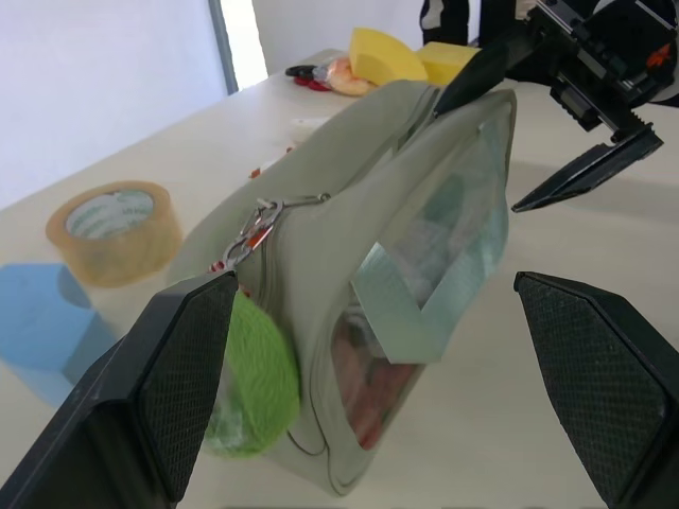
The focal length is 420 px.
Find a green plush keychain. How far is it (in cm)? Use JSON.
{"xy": [258, 397], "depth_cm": 14.1}
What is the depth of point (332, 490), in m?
0.22
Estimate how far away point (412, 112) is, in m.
0.26
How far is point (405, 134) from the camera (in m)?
0.25
